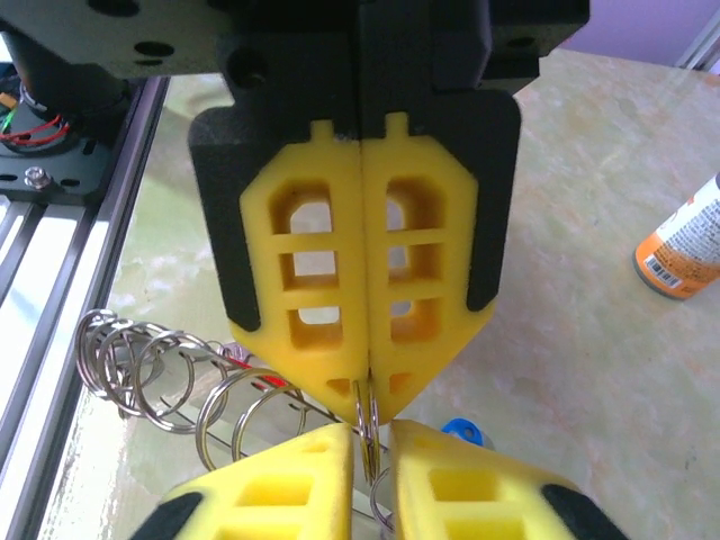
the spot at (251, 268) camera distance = 7.7 centimetres
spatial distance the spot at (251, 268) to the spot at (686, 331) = 35.1 centimetres
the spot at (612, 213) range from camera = 37.9 centimetres
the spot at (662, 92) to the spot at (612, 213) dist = 28.7 centimetres
